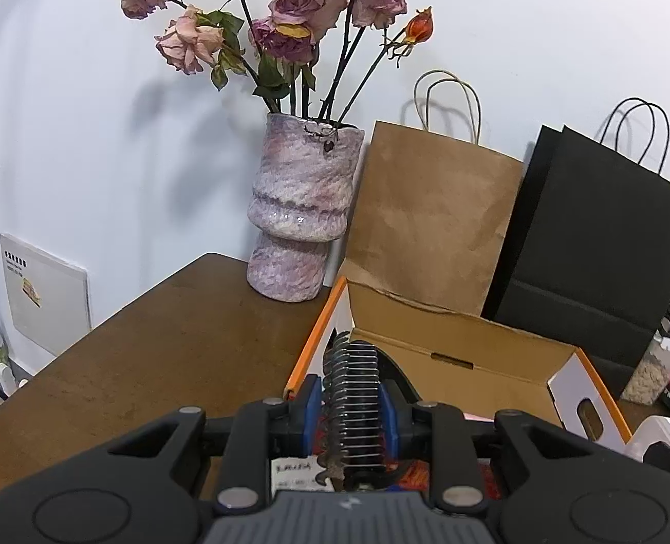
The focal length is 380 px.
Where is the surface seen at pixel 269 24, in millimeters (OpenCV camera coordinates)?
(-65, -238, 309)

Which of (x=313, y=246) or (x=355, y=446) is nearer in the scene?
(x=355, y=446)

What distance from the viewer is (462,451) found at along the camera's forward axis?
7.3 centimetres

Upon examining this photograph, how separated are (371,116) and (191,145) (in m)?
0.306

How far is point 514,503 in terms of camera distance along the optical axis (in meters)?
0.052

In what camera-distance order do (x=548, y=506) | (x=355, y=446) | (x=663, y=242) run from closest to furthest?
(x=548, y=506), (x=355, y=446), (x=663, y=242)

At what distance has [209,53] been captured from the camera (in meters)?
0.353

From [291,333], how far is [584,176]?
16.14 inches

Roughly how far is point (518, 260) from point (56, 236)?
958 mm

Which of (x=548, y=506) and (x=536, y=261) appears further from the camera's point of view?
(x=536, y=261)

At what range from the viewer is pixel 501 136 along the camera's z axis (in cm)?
48.7

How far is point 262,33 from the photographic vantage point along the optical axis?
322mm

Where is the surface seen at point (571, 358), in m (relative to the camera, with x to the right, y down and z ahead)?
(0.314, 0.113, 0.431)

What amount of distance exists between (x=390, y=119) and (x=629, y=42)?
16.35 inches

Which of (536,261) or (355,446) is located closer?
(355,446)

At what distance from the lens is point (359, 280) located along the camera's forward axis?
53.7 cm

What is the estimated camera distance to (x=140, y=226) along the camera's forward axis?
2.218ft

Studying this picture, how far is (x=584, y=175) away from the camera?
1.257ft

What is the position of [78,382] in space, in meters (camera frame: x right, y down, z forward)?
(-0.242, 0.099, 0.290)

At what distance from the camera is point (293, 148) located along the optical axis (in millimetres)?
431

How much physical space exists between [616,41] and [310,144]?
49.6cm

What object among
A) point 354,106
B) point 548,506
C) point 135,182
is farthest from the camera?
point 135,182

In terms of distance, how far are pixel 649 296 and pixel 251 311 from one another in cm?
54.0
